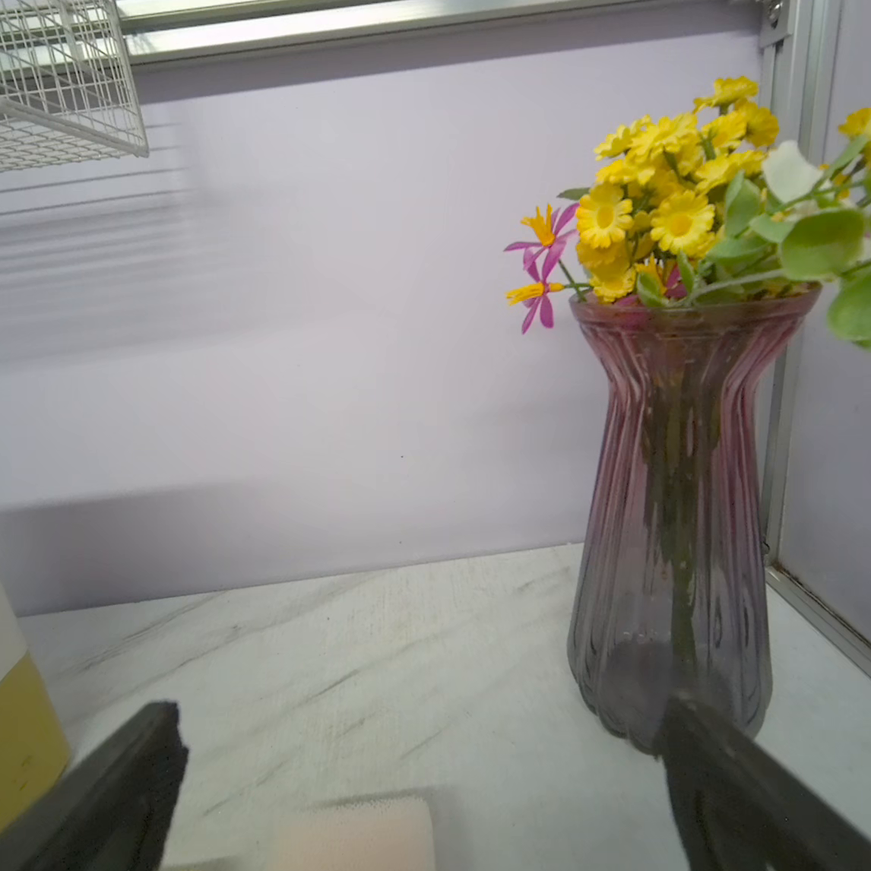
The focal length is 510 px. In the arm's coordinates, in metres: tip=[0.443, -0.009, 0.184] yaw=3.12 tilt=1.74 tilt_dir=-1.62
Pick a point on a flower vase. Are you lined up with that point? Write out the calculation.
Flower vase: at (674, 540)
Spot straight below the gripper: below the picture
Error right in the picture ~ 0.116 m
Error up in the picture ~ 0.142 m
Picture right, in the arm's axes = (cos(yaw), sin(yaw)) = (cos(3.12), sin(3.12)) = (-1.000, 0.022)
Picture up, in the arm's axes = (-sin(yaw), cos(yaw)) = (-0.022, -1.000)
Move = error right * picture right + error up * picture up = 0.116 * (-1.000, 0.022) + 0.142 * (-0.022, -1.000) = (-0.119, -0.139) m
Target = tip + move = (0.443, -0.009) + (-0.119, -0.139) = (0.324, -0.148) m
Length of the move = sqrt((-0.119)**2 + (-0.139)**2) = 0.183 m
Lined up (within 0.02 m)? 0.183 >= 0.02, so no
